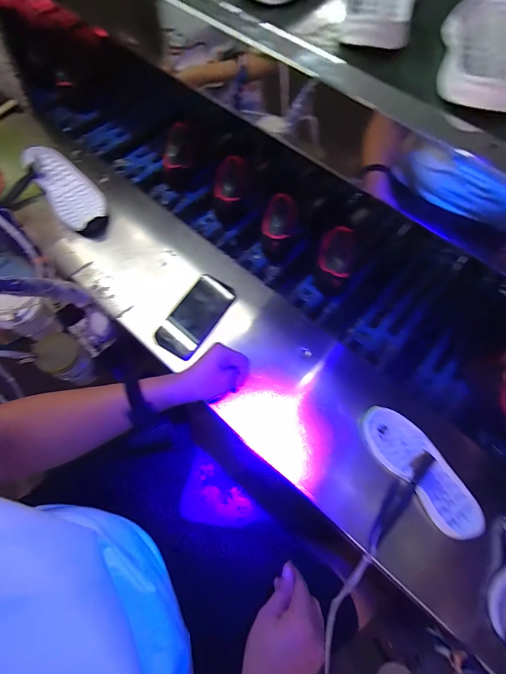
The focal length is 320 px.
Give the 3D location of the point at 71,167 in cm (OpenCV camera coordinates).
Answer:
(-42.6, -39.9, 75.7)

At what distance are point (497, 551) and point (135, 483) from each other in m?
0.584

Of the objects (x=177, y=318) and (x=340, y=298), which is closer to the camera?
(x=177, y=318)

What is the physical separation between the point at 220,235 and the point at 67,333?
1.255ft

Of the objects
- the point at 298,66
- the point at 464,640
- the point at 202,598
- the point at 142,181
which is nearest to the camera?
the point at 298,66

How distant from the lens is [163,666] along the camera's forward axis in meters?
0.316

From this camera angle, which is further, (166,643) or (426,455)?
(426,455)

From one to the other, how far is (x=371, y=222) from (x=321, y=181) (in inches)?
6.08

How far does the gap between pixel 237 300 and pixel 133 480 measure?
38.7 cm

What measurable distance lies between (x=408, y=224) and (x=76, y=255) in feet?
2.434

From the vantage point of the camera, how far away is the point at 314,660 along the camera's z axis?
1.144ft

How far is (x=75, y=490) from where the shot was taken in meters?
0.546

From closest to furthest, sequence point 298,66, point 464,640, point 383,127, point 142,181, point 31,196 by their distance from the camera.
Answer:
point 298,66, point 464,640, point 383,127, point 31,196, point 142,181

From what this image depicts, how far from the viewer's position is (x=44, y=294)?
51.9 centimetres

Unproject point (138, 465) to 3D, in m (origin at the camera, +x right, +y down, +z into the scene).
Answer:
(-0.211, 0.237, 0.593)

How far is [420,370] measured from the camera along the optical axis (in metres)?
0.615

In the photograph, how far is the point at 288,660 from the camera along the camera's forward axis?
0.347 m

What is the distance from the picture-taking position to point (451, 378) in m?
0.610

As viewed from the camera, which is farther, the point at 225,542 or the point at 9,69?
the point at 9,69

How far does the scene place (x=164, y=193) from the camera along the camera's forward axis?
0.795 meters

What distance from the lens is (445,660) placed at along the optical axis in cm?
44.1

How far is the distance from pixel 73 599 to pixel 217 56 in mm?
1192

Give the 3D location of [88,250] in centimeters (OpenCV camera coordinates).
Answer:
(-34.4, -18.0, 67.3)
